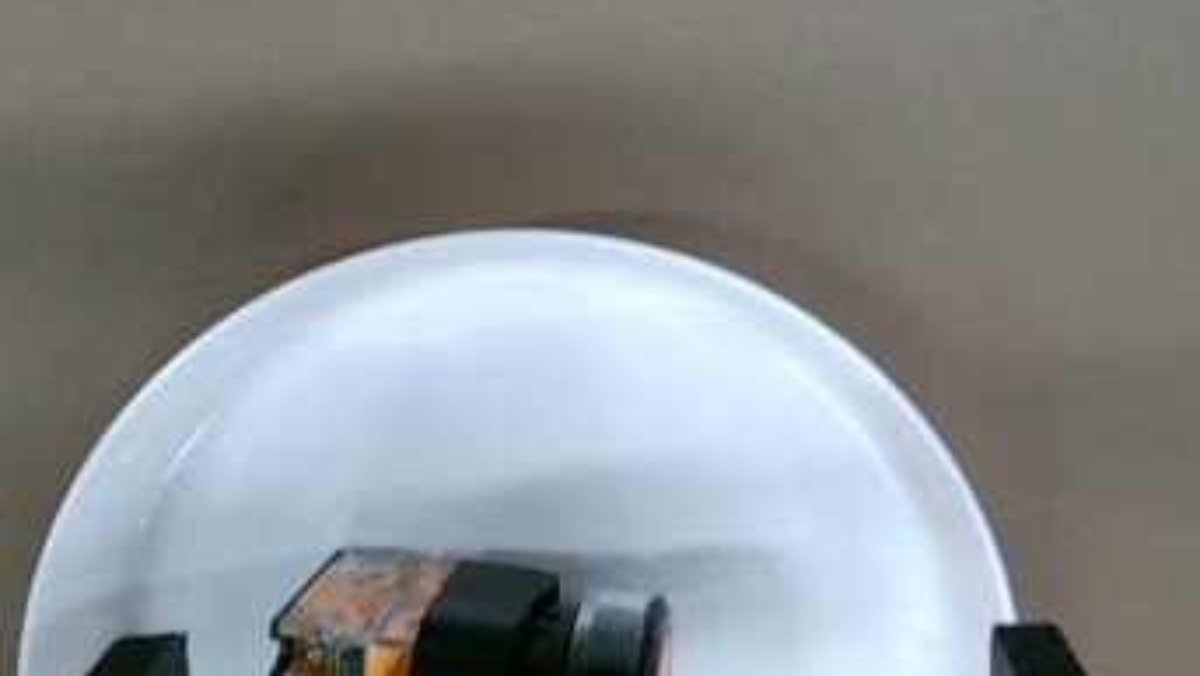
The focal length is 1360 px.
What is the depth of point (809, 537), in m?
0.262
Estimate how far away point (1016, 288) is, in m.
0.260
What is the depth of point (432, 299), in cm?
25.1
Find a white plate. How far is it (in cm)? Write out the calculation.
Location: (596, 408)
Opposite edges: (29, 612), (1009, 612)
Size in the image = 1009 − 29 = 980 px
Physical size ≈ 18.0 cm
Distance from the camera = focal length × physical size ÷ size in the image = 1360 × 18.0 ÷ 980 = 25.0 cm
